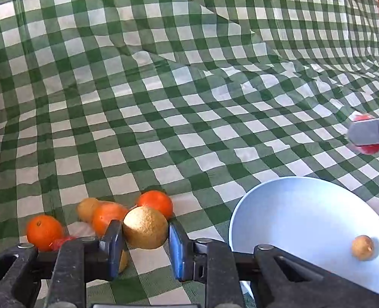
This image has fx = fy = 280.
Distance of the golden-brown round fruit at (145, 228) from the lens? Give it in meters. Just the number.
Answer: 0.142
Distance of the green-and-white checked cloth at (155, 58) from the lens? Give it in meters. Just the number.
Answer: 0.527
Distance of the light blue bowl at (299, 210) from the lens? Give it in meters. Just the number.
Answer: 0.314
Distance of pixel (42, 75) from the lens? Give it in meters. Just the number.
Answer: 0.468
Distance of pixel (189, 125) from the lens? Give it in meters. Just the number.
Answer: 0.453
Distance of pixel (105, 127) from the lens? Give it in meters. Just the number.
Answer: 0.436
